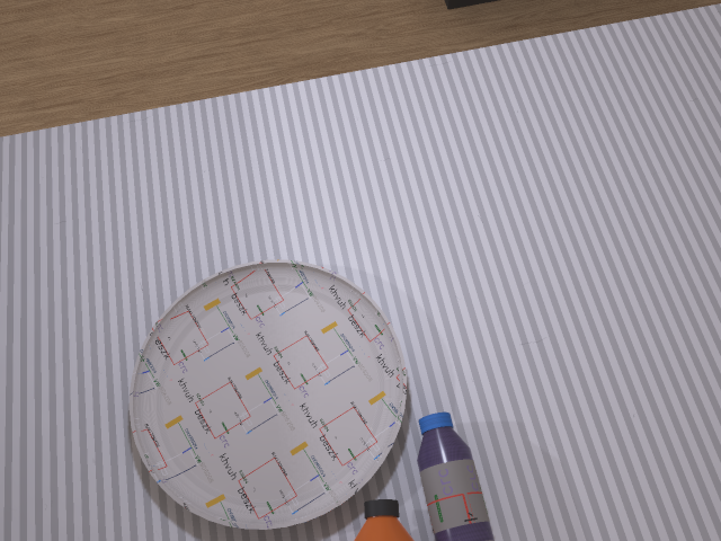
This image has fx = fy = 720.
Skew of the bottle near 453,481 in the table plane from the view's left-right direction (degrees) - 79°
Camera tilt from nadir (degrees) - 26°
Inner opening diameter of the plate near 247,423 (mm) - 258 mm
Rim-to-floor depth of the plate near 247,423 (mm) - 19 mm
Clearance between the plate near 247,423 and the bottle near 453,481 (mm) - 15 mm
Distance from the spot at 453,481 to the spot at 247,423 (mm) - 204 mm
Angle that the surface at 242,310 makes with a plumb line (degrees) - 90°
